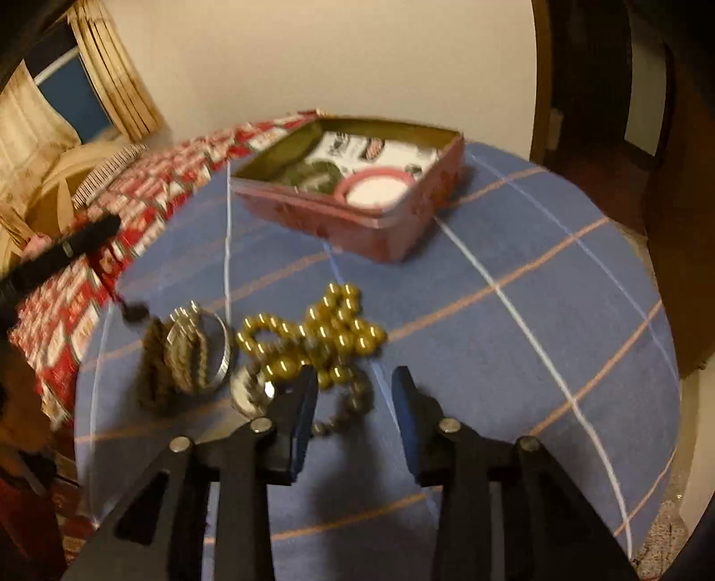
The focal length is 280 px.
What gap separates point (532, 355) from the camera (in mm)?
130

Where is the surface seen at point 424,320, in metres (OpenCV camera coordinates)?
(0.046, 0.009, 0.161)

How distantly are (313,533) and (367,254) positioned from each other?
0.183 m

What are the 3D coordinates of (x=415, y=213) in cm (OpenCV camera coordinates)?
(4.6, -6.3, 17.8)

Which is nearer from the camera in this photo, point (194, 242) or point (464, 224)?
point (464, 224)

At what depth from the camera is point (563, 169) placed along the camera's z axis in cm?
112.9

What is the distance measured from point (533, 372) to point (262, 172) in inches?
12.59

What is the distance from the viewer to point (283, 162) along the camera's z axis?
29.6 centimetres

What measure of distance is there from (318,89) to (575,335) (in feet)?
5.513

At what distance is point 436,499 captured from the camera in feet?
0.335

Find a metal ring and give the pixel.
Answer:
(197, 353)

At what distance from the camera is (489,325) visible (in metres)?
0.148

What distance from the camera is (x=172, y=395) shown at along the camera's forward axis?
168 millimetres

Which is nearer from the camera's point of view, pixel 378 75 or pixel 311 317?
pixel 311 317

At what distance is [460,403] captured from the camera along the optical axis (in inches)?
5.02

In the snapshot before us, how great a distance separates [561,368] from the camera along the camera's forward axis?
11.9 centimetres

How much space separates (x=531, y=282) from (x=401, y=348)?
0.331 feet

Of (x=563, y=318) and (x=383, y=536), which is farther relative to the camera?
(x=563, y=318)
